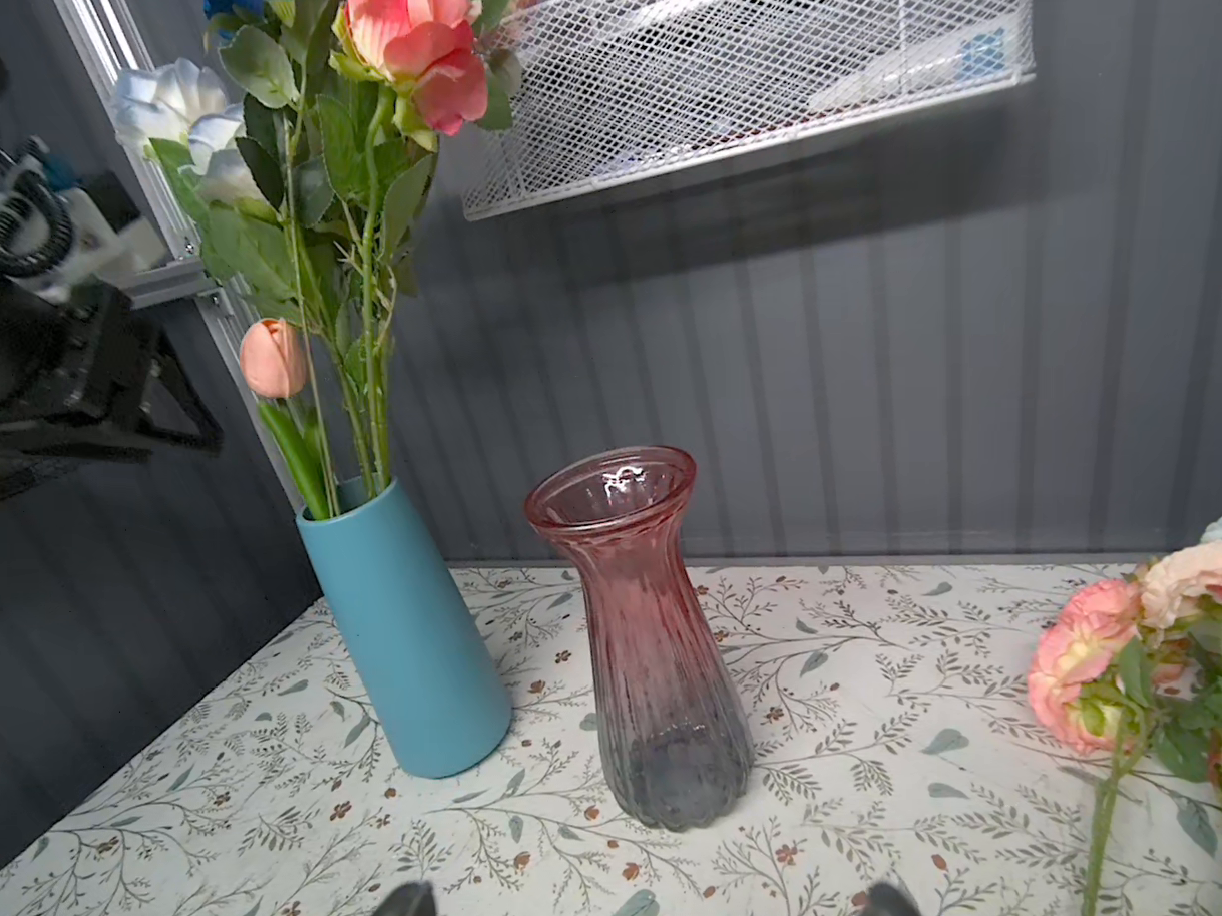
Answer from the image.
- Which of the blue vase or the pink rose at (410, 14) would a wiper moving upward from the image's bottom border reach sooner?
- the blue vase
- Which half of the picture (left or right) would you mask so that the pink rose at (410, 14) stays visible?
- right
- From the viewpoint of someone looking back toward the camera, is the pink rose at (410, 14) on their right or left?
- right
